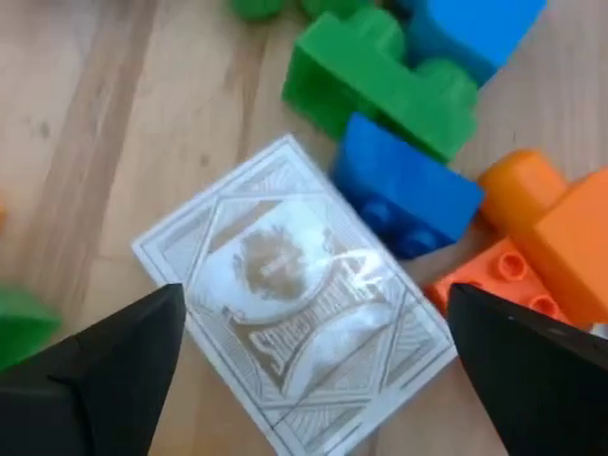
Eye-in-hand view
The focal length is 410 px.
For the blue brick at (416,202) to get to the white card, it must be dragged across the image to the left.
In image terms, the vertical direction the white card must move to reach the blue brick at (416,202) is up.
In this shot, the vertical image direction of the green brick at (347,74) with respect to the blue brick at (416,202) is up.
